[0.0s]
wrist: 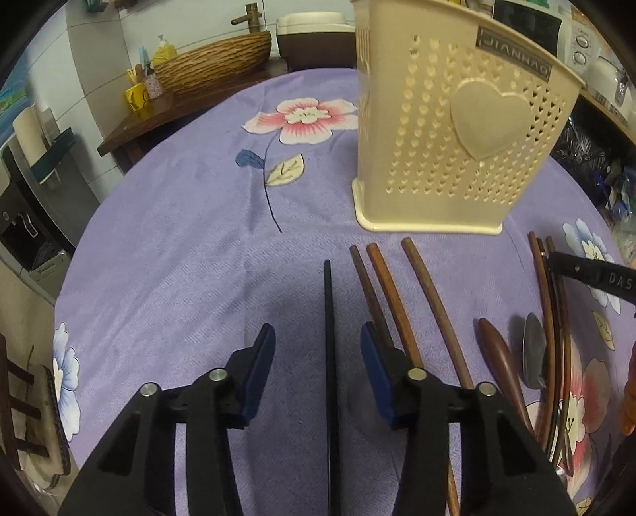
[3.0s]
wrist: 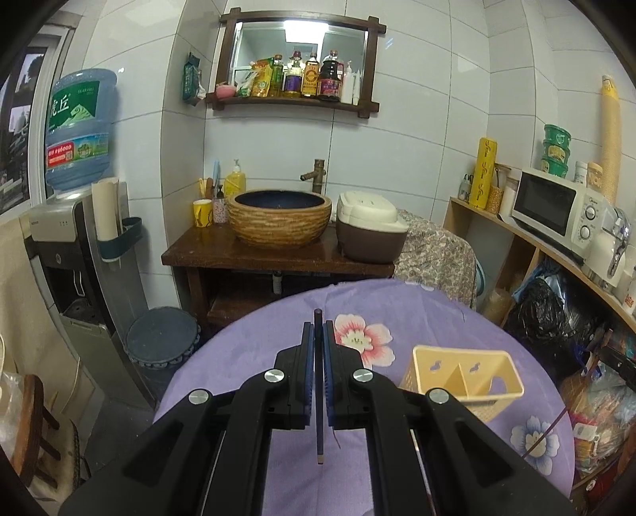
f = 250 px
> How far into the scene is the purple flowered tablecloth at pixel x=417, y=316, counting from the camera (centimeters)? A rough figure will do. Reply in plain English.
Close to 52 cm.
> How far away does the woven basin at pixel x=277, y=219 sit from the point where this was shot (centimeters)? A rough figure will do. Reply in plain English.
Maybe 72 cm.
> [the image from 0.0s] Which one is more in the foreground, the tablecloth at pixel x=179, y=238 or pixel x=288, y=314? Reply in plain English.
Pixel x=288, y=314.
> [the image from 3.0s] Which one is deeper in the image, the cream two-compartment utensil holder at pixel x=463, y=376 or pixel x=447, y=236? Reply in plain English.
It's pixel x=447, y=236.
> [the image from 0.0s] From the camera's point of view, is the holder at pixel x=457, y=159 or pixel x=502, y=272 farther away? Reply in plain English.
Pixel x=502, y=272 sits farther back.
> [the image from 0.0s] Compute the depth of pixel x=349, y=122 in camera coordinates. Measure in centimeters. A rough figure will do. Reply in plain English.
It's 27 cm away.
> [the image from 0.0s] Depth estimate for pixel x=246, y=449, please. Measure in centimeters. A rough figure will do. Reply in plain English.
Looks like 10 cm.
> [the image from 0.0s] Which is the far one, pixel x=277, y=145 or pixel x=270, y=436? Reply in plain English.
pixel x=277, y=145
